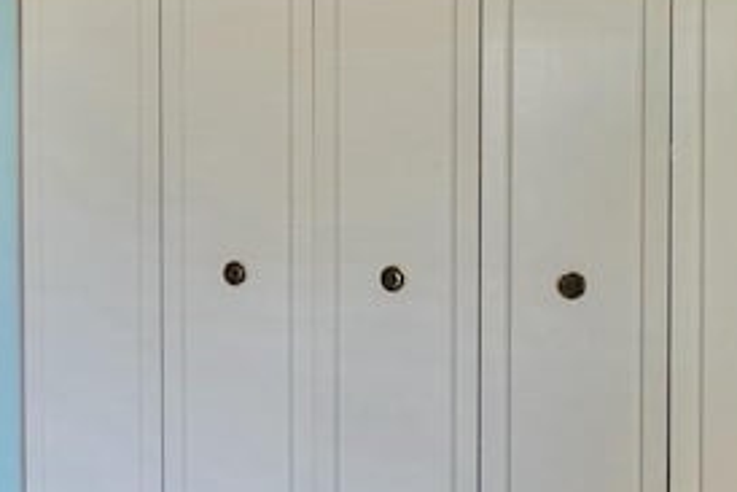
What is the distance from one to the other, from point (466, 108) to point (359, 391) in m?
0.72

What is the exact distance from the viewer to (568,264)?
259 centimetres

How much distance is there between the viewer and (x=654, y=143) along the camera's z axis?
2540 mm

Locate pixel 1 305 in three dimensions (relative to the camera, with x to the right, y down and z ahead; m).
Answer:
(-0.99, 0.16, 2.92)

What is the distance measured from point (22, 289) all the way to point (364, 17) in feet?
3.80

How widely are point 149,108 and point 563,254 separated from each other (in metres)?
1.08

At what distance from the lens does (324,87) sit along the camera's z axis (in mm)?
2694

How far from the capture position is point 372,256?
8.85ft

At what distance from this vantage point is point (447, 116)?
2.62 meters

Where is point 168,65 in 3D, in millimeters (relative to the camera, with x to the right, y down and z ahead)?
(-508, -458, 2778)

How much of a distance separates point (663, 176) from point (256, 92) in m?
0.96

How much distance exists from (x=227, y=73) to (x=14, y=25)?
24.1 inches

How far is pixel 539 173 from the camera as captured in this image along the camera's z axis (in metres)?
2.59

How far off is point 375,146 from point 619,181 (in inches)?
21.9

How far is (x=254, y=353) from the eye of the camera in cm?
278

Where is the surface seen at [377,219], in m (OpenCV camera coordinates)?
(0.02, -0.07, 2.69)

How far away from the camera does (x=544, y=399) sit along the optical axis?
2.62 metres

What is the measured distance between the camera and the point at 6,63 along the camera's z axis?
2.85 metres
